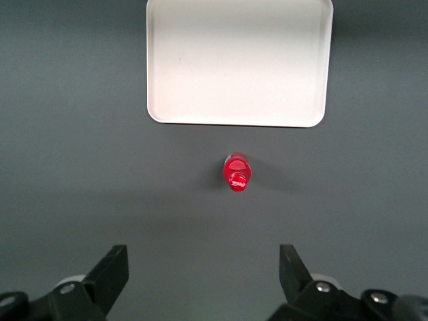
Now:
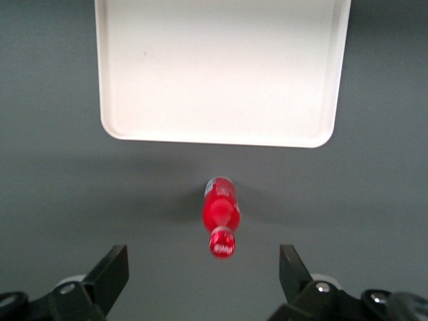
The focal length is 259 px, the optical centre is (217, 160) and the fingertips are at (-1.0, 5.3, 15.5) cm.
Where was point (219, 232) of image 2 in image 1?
[235, 174]
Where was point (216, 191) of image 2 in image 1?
[233, 157]
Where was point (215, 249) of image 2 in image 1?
[232, 183]
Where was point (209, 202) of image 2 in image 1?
[228, 163]
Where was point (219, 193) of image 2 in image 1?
[235, 158]
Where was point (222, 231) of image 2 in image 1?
[237, 173]
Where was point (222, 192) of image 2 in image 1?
[238, 157]
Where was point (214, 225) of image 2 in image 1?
[232, 172]
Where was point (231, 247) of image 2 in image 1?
[244, 183]
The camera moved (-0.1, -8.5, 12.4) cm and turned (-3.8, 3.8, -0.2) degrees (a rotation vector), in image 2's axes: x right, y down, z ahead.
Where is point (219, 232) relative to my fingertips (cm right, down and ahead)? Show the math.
Match in image 1: (235, 174)
Lens distortion: small
Without the rotation = (235, 174) rotated by (3.8, -3.8, 0.2) degrees = (218, 157)
Parallax in y = 157 - 232 = -75 px
Pixels from centre = 157 - 160 = -3 px
Depth = (focal length * move down - pixels from centre * move ahead) / parallax = (259 * (-8.5) - (-3) * 12.4) / (-75) = (-2201.5 - (-37.2)) / (-75) = -2164.3 / (-75) = 28.9 cm
Right of the camera = (x - centre x) * depth / focal length = (219 - 217) * 28.9 / 259 = 0.2 cm
Down from the camera = (y - centre y) * depth / focal length = (232 - 160) * 28.9 / 259 = 8.0 cm
Offset = (right, down, depth) - fingertips = (0.2, 8.0, 28.9) - (-1.0, 5.3, 15.5) = (1.2, 2.7, 13.4) cm
Would the fingertips close on that exact spot? no
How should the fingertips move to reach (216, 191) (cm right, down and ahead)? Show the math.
Match in image 1: (233, 157)
Lens distortion: small
Without the rotation = (233, 157) rotated by (3.8, -3.8, 0.2) degrees = (216, 140)
Parallax in y = 140 - 191 = -51 px
Pixels from centre = 140 - 160 = -20 px
Depth = (focal length * move down - pixels from centre * move ahead) / parallax = (259 * (-8.5) - (-20) * 12.4) / (-51) = (-2201.5 - (-248)) / (-51) = -1953.5 / (-51) = 38.3 cm
Right of the camera = (x - centre x) * depth / focal length = (216 - 217) * 38.3 / 259 = -0.1 cm
Down from the camera = (y - centre y) * depth / focal length = (191 - 160) * 38.3 / 259 = 4.6 cm
Offset = (right, down, depth) - fingertips = (-0.1, 4.6, 38.3) - (-1.0, 5.3, 15.5) = (0.9, -0.7, 22.8) cm
Would the fingertips close on that exact spot? no
